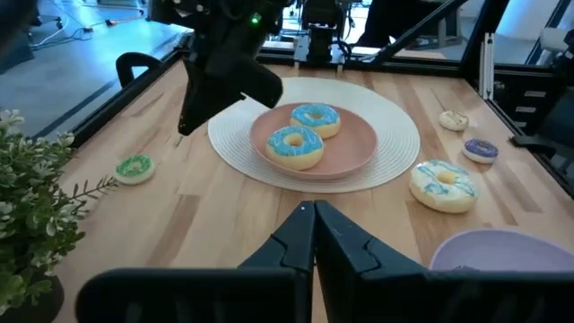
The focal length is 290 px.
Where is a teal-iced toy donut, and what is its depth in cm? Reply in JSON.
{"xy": [316, 116], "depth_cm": 48.0}
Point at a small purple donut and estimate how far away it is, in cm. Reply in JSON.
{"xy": [477, 146], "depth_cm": 45.8}
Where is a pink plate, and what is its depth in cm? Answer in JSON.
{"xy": [350, 147], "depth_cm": 45.4}
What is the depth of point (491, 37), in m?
0.654
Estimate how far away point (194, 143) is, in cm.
46.7
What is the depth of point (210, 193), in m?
0.381
